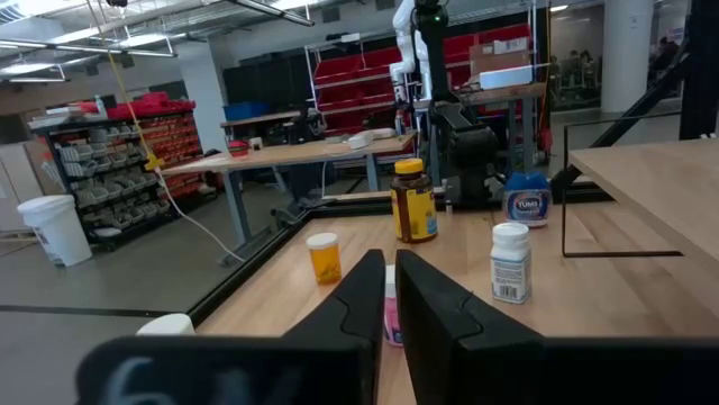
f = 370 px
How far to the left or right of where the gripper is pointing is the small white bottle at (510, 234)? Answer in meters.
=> 0.156 m right, more or less.
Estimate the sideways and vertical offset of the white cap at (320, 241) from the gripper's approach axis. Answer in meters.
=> Move the gripper 0.071 m left and 0.170 m down.
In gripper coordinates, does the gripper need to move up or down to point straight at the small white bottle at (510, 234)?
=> It's down in the gripper's frame.
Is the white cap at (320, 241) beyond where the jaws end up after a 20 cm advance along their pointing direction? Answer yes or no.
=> Yes.
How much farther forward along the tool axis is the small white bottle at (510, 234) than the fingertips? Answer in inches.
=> Something like 10.9 in.
